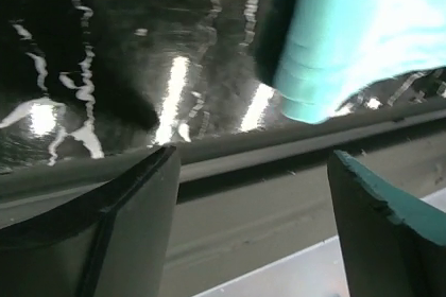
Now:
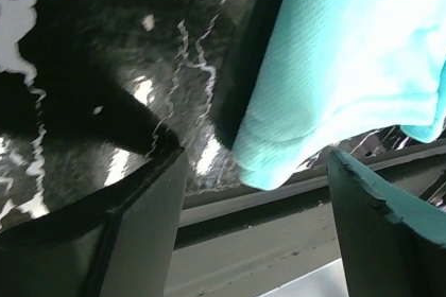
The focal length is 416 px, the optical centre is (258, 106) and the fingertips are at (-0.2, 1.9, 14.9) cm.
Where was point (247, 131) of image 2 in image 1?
[289, 59]
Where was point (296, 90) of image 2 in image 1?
[338, 12]
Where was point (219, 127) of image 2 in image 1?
[259, 60]
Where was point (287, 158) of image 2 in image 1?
[330, 89]
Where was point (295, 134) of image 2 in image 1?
[338, 60]
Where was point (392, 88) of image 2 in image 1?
[438, 19]
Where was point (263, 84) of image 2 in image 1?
[302, 7]
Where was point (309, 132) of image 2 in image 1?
[351, 61]
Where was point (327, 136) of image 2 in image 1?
[370, 68]
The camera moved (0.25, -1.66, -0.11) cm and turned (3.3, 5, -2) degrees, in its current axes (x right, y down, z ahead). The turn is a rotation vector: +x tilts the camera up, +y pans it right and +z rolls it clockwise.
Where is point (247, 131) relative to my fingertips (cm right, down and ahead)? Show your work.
Same point in image 1: (289, 59)
Lens distortion: small
With the camera's turn undone = (289, 59) rotated by (-3.3, -5, 2) degrees = (254, 84)
Disparity in y = 84 - 131 = -47 px
Pixels from centre = 84 - 106 = -22 px
Depth = (focal length × move down - pixels from centre × move ahead) / disparity = (416 × (-1.66) - (-22) × (-0.11)) / (-47) = (-690.56 - 2.42) / (-47) = -692.98 / (-47) = 14.7 cm
Right of the camera = (x - centre x) × depth / focal length = (247 - 258) × 14.7 / 416 = -0.4 cm
Down from the camera = (y - centre y) × depth / focal length = (131 - 106) × 14.7 / 416 = 0.9 cm
From the fingertips = (right, down, depth) - fingertips = (-0.4, 0.9, 14.7) - (-0.2, 1.9, 14.9) = (-0.2, -1.0, -0.2) cm
Between the fingers? maybe
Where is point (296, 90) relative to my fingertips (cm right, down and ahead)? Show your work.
Same point in image 1: (338, 12)
Lens distortion: small
With the camera's turn undone = (338, 12) rotated by (-3.3, -5, 2) degrees = (303, 40)
Disparity in y = 40 - 90 = -50 px
Pixels from centre = 40 - 106 = -66 px
Depth = (focal length × move down - pixels from centre × move ahead) / disparity = (416 × (-1.66) - (-66) × (-0.11)) / (-50) = (-690.56 - 7.26) / (-50) = -697.82 / (-50) = 14.0 cm
Right of the camera = (x - centre x) × depth / focal length = (296 - 258) × 14.0 / 416 = 1.3 cm
Down from the camera = (y - centre y) × depth / focal length = (90 - 106) × 14.0 / 416 = -0.5 cm
From the fingertips = (right, down, depth) - fingertips = (1.3, -0.5, 14.0) - (-0.2, 1.9, 14.9) = (1.5, -2.4, -0.9) cm
Between the fingers? no
